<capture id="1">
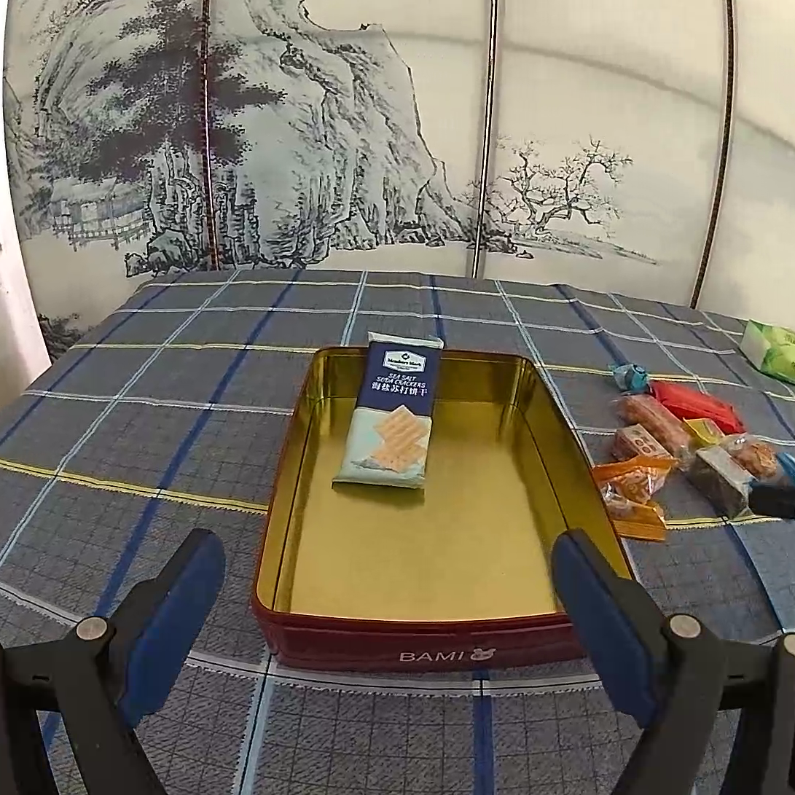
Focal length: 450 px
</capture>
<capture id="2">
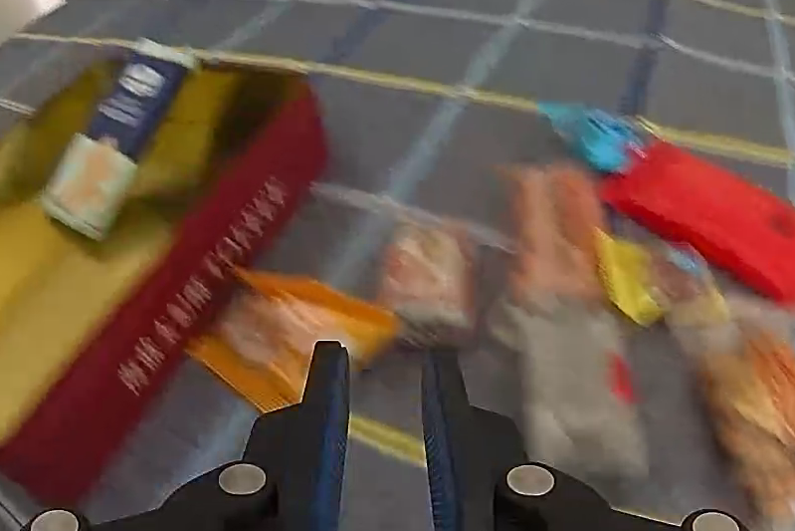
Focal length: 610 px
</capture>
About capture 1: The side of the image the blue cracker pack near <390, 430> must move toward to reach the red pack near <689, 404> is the right.
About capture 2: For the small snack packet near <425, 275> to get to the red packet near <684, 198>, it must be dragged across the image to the right.
